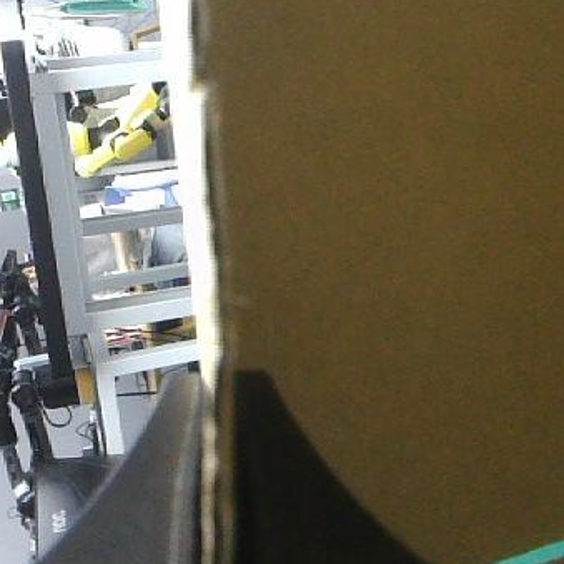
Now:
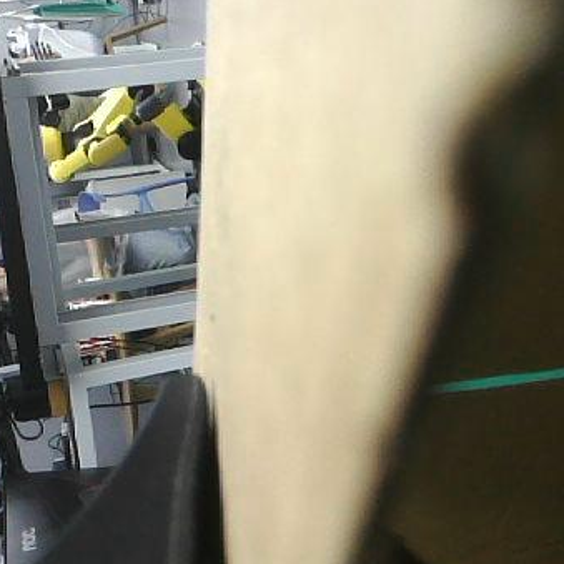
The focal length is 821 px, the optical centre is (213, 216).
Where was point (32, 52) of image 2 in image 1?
[59, 49]
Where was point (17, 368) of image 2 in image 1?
[46, 357]
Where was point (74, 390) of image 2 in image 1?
[101, 378]
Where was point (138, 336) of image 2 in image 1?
[164, 327]
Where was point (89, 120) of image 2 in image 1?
[114, 116]
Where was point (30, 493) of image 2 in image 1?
[59, 477]
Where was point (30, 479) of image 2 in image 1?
[59, 465]
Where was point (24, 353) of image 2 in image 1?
[52, 343]
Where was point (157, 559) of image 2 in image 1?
on the gripper
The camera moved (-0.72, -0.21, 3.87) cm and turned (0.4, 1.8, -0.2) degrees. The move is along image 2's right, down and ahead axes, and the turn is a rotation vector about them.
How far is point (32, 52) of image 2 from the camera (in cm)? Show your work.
In image 1: (59, 49)
Lens distortion: small
Corrected for the turn = (59, 49) rotated by (-0.4, -1.8, 0.2) degrees = (33, 53)
Disparity in x = 33 - 32 = 1 px, too small to triangulate
Estimated depth ~ 401.5 cm
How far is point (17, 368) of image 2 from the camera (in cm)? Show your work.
In image 1: (46, 357)
Lens distortion: small
Corrected for the turn = (46, 357) rotated by (-0.4, -1.8, 0.2) degrees = (18, 363)
Disparity in y = 363 - 368 = -5 px, too small to triangulate
Estimated depth ~ 201.8 cm
